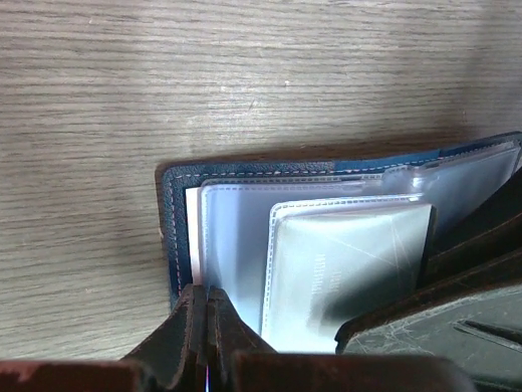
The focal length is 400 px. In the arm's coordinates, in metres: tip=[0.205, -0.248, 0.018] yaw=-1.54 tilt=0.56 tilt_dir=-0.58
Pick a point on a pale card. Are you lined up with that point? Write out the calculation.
Pale card: pixel (344, 267)
Spot straight below the gripper: (199, 284)
Error right in the image ≈ 0.047 m
Error up in the image ≈ 0.012 m
Image right, in the arm's axes = (cos(yaw), sin(yaw)) = (cos(-1.54), sin(-1.54)) = (0.031, -1.000)
Image up, in the arm's axes = (-sin(yaw), cos(yaw)) = (1.000, 0.031)
Move = error right * image right + error up * image up = 0.047 * (0.031, -1.000) + 0.012 * (1.000, 0.031) = (0.013, -0.047) m
New position = tip + move = (0.205, -0.248) + (0.013, -0.047) = (0.218, -0.295) m
Length of the move = sqrt(0.013^2 + (-0.047)^2) = 0.049 m
Lined up (within 0.02 m)? 0.049 >= 0.02, so no
